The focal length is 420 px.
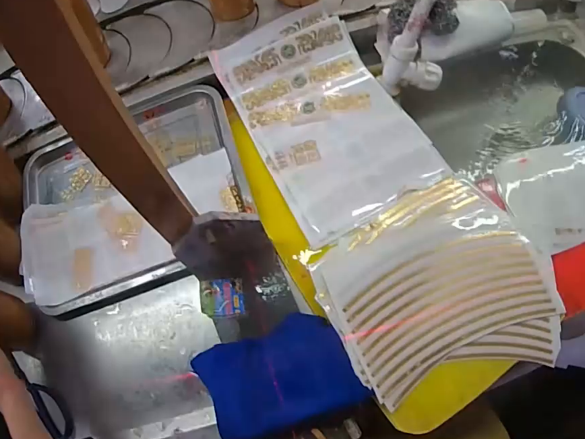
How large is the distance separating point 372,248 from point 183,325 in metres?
0.247

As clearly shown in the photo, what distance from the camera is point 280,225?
506 millimetres

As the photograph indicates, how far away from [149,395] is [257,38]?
0.500 metres

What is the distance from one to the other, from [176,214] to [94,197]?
0.838 feet

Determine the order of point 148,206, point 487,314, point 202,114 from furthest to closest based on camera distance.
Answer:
point 202,114 → point 487,314 → point 148,206

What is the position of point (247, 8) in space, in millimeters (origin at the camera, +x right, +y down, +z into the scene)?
(-90, -348, 633)

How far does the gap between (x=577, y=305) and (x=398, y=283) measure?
0.235 meters

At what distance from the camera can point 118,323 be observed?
0.494m

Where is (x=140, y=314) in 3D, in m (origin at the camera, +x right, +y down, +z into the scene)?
(-0.197, 0.121, 0.496)

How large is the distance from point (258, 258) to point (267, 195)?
0.082 m

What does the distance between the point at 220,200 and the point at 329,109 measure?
19.2 centimetres

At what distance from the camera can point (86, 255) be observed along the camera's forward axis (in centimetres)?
51.4

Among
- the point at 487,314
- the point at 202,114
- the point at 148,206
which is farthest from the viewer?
the point at 202,114

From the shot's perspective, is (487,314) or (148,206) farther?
(487,314)

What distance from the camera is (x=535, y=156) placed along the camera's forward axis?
516 millimetres

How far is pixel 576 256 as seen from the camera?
17.45 inches

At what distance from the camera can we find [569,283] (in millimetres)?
429

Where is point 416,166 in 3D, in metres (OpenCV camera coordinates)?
(0.158, -0.067, 0.510)

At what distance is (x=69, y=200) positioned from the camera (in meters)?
0.554

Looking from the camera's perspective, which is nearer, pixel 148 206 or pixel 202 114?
pixel 148 206

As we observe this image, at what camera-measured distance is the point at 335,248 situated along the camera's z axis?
0.478m

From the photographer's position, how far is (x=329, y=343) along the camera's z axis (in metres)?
0.425
